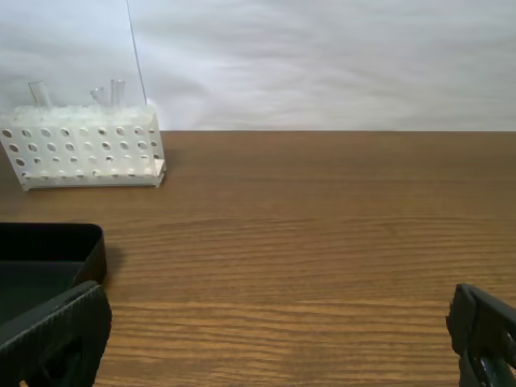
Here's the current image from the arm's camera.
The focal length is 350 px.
- the black plastic tray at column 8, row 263 from gripper fingertips: 36 cm
